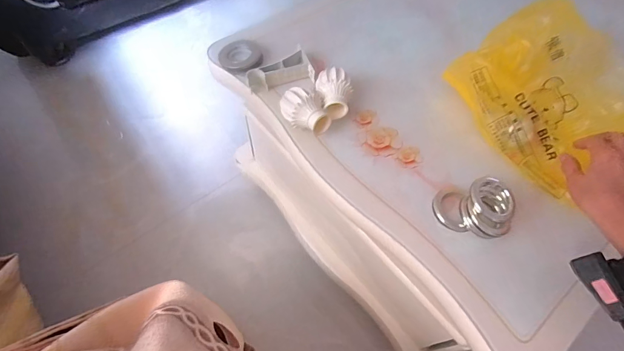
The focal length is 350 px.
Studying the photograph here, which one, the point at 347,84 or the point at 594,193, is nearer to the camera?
the point at 594,193

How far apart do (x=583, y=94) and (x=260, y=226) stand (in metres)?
0.716

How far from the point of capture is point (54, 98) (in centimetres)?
112.7

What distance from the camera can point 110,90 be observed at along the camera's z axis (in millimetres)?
1168

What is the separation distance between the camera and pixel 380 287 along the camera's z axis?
744 millimetres

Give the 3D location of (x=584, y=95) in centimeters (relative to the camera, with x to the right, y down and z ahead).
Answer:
(41.5, -12.2, 53.5)

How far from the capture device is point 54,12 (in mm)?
1047

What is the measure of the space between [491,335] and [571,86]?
0.402 m

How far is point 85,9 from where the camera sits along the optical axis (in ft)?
3.617

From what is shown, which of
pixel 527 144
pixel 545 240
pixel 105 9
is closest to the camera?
pixel 545 240

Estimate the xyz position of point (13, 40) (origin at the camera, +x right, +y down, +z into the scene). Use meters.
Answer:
(-0.861, -0.391, 1.013)

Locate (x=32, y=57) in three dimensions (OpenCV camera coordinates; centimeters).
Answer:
(-85.5, -36.0, 107.3)

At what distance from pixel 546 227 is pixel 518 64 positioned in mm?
232

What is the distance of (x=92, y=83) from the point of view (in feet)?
3.811

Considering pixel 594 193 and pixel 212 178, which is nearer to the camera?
pixel 594 193

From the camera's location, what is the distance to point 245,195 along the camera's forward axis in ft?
3.125

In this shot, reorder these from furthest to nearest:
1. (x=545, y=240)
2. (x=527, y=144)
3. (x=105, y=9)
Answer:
(x=105, y=9)
(x=527, y=144)
(x=545, y=240)

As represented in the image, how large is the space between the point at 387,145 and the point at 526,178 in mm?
201

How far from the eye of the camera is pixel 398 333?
2.304 feet

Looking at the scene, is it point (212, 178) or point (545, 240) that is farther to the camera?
point (212, 178)

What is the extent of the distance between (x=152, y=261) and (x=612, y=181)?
2.885ft

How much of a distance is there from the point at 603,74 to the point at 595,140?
0.146 metres

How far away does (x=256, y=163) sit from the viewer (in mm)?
876
